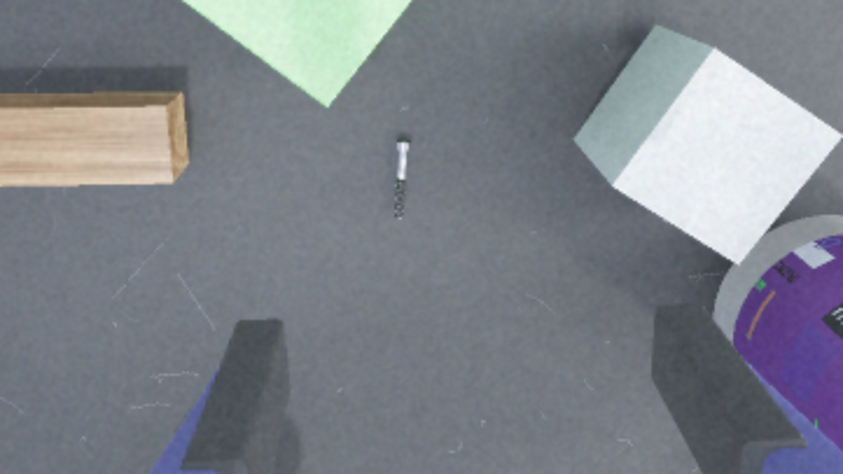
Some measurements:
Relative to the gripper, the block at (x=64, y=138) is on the left.
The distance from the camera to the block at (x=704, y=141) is 197 millimetres.
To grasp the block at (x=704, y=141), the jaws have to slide right.
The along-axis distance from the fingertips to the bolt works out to 101 millimetres.
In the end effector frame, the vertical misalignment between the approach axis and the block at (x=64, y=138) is 15 millimetres up.
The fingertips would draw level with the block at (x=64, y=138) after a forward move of 84 millimetres.
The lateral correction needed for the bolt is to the left.
